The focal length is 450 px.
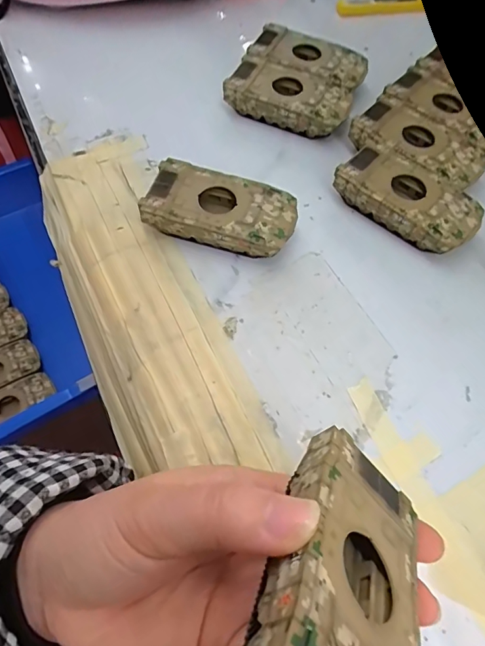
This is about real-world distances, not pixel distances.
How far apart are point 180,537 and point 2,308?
0.539m

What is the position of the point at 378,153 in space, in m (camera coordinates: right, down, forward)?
(0.097, -0.121, 0.319)

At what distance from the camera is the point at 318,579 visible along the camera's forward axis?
118 millimetres

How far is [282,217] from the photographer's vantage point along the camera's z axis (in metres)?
0.292

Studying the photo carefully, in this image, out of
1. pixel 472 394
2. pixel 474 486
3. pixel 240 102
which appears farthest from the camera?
pixel 240 102

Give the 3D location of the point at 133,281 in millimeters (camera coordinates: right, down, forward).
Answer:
(-67, -26, 275)

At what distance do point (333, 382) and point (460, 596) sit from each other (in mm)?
118

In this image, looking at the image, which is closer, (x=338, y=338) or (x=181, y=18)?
(x=338, y=338)

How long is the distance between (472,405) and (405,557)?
135mm

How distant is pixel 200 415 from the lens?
24.0 cm

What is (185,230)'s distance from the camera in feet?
0.950

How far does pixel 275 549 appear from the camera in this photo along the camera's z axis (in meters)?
0.125

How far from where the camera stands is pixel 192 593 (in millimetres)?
175

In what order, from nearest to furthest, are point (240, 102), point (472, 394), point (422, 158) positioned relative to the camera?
point (472, 394) → point (422, 158) → point (240, 102)

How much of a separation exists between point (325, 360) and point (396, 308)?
0.062 metres

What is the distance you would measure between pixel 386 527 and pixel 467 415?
13.0 centimetres

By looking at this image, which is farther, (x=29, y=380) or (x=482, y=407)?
(x=29, y=380)

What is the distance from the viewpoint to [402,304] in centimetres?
28.9

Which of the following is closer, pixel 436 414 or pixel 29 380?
pixel 436 414

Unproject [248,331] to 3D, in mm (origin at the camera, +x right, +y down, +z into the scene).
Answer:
(3, 5, 275)

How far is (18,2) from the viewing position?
0.409 metres

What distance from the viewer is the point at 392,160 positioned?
31.8 cm

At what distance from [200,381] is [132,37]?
0.352 meters
